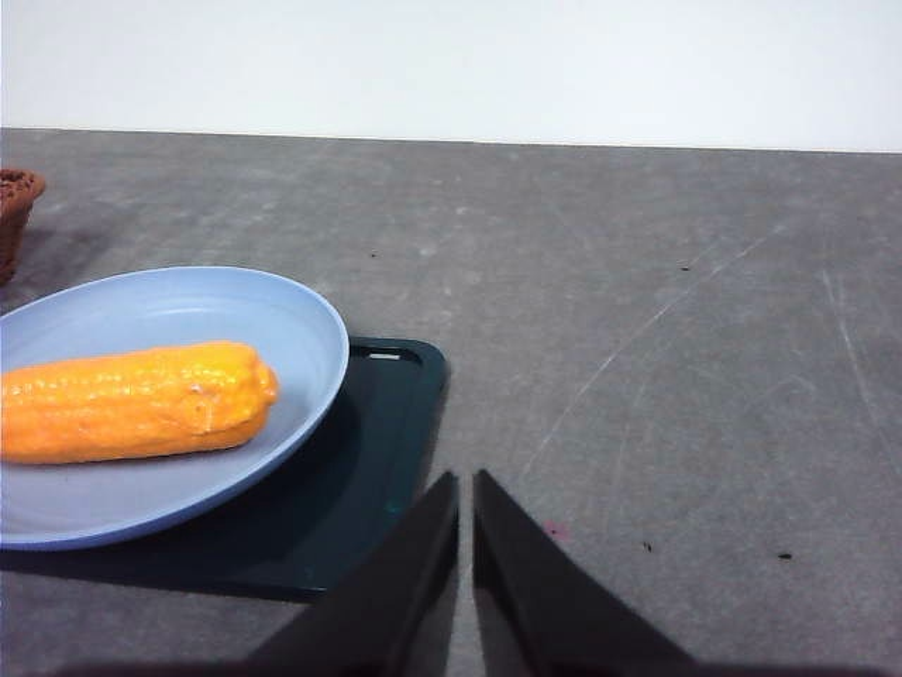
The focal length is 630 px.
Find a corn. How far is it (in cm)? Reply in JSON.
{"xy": [202, 395], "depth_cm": 26.2}
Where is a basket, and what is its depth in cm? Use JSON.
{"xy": [23, 184], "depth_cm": 42.1}
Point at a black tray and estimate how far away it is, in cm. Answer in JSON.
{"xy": [283, 542], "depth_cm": 25.1}
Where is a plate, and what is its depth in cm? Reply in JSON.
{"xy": [71, 507], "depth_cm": 26.3}
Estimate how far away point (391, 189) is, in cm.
58.8
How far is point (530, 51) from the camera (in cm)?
65.8
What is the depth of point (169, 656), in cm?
21.5
